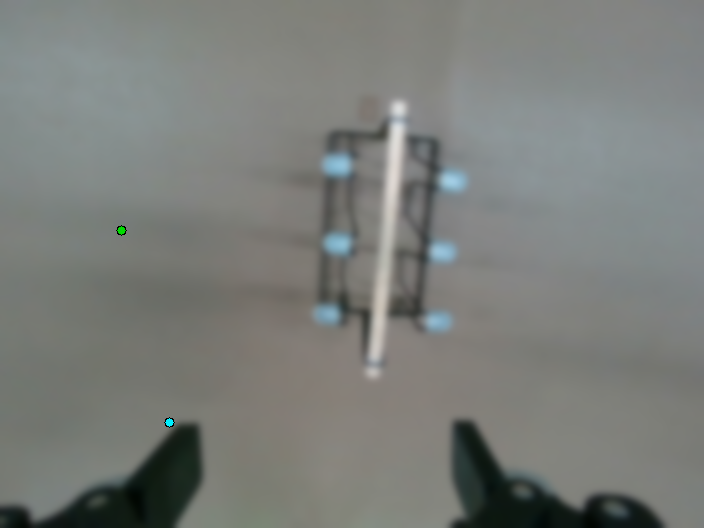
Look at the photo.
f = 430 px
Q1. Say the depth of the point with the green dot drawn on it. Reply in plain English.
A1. 54.9 cm, roughly.

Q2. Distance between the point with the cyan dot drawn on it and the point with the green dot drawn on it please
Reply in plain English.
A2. Just about 27.9 cm.

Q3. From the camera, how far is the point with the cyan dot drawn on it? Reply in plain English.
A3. 60.6 cm.

